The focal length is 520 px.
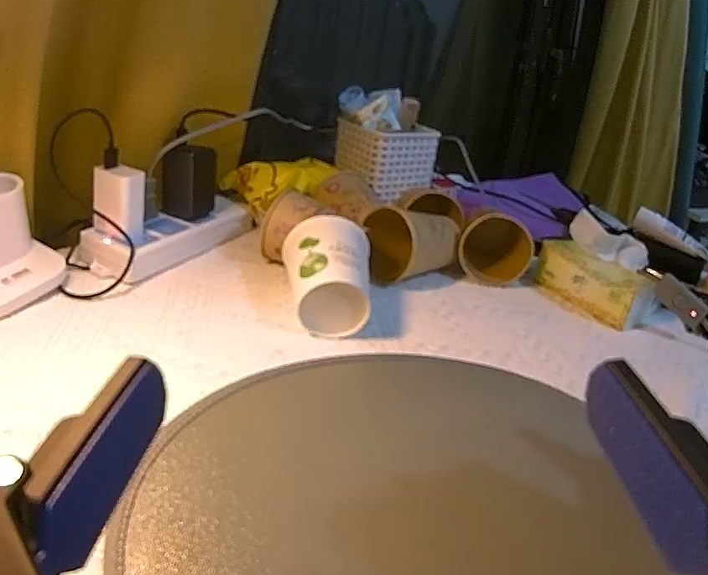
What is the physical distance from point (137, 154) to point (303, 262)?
0.209 m

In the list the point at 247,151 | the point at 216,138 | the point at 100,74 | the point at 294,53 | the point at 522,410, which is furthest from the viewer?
the point at 294,53

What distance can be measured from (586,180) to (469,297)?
1.009 metres

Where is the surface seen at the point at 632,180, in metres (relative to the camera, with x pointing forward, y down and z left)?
(1.229, -0.273, -0.759)

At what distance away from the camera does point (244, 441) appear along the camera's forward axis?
0.925 feet

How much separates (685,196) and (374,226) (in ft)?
3.937

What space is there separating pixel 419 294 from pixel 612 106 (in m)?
1.078

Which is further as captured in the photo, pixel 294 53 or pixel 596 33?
pixel 596 33

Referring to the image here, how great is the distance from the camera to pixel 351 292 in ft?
1.263

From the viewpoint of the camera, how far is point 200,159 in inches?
18.84

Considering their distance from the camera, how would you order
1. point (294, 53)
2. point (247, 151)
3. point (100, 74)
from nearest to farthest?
1. point (100, 74)
2. point (247, 151)
3. point (294, 53)

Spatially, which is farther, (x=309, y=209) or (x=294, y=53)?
(x=294, y=53)

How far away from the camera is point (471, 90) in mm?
1156

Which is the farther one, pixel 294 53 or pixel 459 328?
pixel 294 53

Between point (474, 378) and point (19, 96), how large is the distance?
43.3 centimetres

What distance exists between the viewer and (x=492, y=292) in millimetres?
528

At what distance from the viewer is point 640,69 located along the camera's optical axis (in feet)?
3.666

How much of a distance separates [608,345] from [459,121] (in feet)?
2.787

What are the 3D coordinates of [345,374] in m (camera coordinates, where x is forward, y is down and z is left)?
(0.362, 0.062, 0.006)

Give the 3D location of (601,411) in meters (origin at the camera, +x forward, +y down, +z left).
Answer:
(0.100, 0.028, -0.053)

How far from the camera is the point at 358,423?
315 millimetres

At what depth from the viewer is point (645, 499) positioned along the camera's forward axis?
0.080 meters

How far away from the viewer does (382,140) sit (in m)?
0.600
